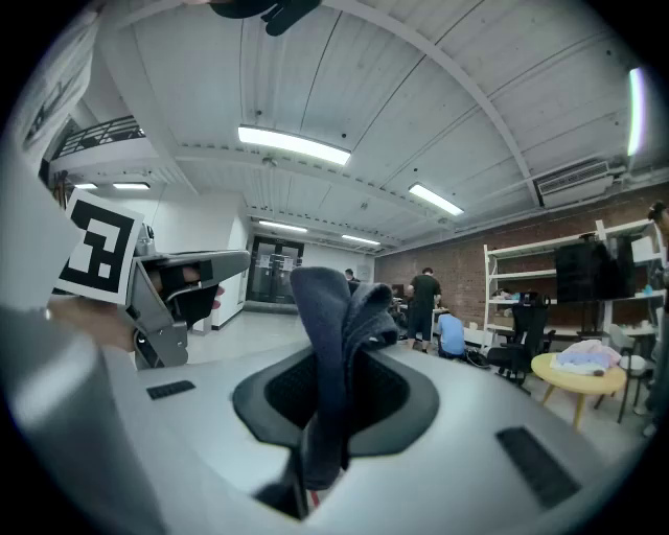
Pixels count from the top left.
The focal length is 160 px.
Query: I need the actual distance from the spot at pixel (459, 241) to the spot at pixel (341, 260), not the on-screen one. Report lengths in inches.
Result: 152.3 in
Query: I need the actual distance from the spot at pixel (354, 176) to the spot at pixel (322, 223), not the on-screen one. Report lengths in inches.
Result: 87.9 in
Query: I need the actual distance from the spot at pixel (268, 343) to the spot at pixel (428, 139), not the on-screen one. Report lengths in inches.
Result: 157.0 in
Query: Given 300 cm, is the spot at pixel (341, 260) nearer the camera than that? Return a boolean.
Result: False
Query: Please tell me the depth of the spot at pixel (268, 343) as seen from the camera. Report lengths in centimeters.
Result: 258.3 cm
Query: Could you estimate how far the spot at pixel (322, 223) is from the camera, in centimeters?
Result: 451.9 cm
